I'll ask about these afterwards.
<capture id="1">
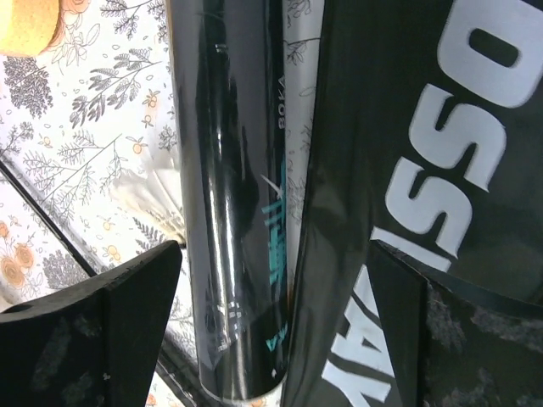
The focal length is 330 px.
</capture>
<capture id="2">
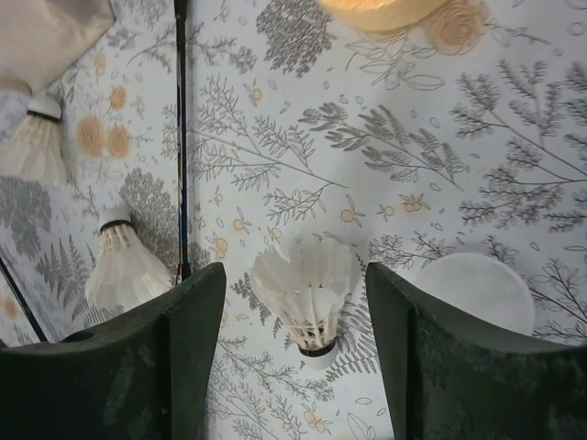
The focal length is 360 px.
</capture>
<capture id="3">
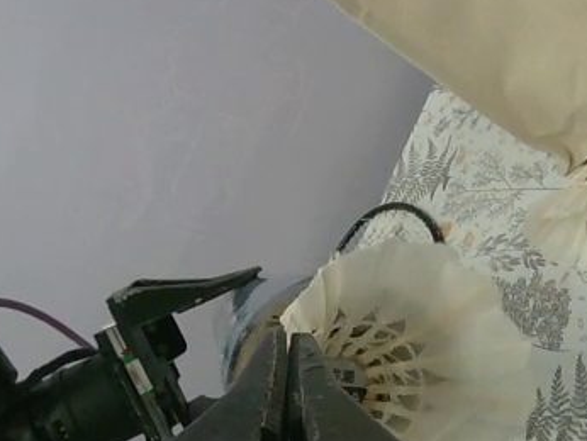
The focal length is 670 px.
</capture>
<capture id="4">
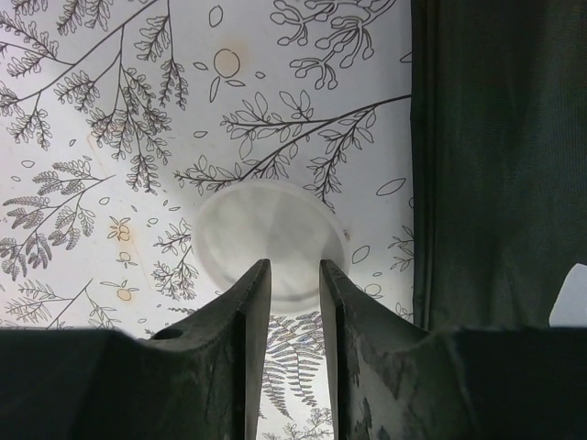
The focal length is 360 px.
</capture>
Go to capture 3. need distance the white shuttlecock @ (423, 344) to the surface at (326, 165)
63.9 centimeters

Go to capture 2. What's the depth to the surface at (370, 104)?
22.0 centimeters

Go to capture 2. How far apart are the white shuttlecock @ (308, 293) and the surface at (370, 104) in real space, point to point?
12.1 centimeters

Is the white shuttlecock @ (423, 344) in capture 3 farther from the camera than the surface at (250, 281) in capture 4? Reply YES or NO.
YES

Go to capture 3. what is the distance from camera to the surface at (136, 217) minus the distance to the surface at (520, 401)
57.4 centimeters

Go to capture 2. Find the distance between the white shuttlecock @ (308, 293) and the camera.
20.6 centimeters

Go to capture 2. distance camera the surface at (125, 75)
30.8 centimeters

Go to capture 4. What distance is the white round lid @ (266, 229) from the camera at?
14.9 centimeters

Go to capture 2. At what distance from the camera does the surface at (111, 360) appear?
6.0 centimeters

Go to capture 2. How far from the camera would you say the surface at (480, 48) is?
19.0 centimeters

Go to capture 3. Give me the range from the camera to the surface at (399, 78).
81.6 centimeters

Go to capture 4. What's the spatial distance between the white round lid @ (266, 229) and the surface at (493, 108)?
9.1 centimeters

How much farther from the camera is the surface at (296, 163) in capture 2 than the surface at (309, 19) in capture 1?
5.2 centimeters

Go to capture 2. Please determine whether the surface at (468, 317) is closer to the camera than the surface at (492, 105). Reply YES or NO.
YES

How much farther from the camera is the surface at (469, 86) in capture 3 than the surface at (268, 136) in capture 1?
29.9 centimeters

